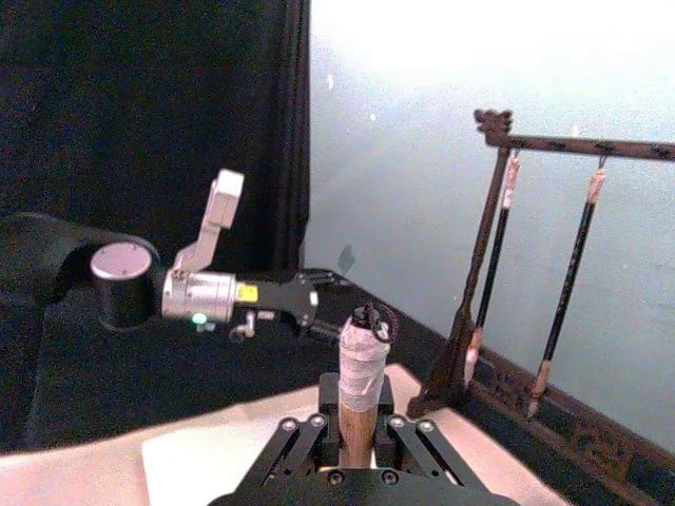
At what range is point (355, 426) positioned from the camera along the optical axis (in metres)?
0.134

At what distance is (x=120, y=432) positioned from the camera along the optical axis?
44.1cm

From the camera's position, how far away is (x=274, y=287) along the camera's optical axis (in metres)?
0.501

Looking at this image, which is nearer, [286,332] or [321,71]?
[286,332]

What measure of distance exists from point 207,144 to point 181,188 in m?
0.122

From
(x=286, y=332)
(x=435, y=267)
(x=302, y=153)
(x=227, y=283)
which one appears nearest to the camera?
(x=227, y=283)

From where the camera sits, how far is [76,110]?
2.755ft

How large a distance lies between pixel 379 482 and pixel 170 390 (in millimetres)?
494

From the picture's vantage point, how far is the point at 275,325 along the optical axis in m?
0.725

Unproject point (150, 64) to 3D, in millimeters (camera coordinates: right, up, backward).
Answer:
(-401, 409, -893)

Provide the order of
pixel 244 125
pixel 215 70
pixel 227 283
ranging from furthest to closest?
1. pixel 244 125
2. pixel 215 70
3. pixel 227 283

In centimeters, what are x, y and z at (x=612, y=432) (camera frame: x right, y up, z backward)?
(24.3, -15.7, -36.0)

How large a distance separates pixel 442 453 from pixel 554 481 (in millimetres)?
406

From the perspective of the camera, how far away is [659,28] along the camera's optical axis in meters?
0.451

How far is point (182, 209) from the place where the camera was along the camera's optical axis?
101.5 centimetres

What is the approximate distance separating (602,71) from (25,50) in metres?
0.958

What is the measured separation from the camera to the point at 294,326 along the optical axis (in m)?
0.475

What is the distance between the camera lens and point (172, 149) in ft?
3.163

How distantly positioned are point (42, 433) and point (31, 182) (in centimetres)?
60.3

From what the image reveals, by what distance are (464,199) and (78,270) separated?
1.855 feet

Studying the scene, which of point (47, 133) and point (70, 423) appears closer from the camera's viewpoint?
point (70, 423)

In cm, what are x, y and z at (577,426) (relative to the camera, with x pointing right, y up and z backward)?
(22.7, -16.2, -38.6)

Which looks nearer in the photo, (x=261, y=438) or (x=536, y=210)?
(x=261, y=438)
